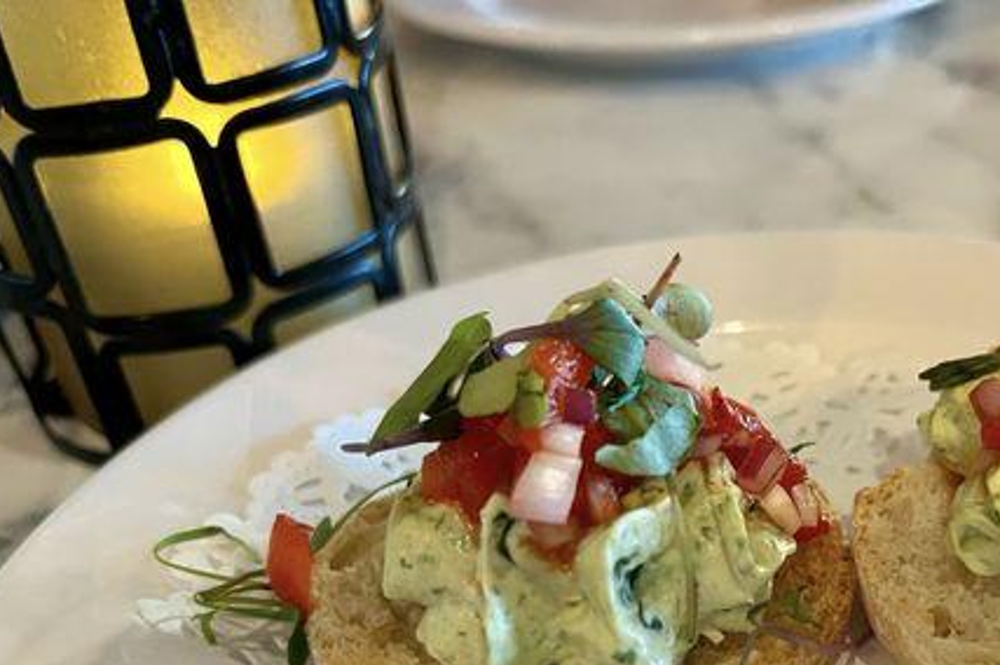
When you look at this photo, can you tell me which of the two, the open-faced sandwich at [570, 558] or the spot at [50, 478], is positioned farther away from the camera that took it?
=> The spot at [50, 478], I'd say.
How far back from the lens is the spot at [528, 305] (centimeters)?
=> That's 36.5cm.
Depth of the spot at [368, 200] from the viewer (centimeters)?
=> The spot at [368, 200] sits about 35.0cm away.
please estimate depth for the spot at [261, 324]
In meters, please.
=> Somewhere near 0.348m.
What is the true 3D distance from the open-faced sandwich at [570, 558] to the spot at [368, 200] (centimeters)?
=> 10.1cm
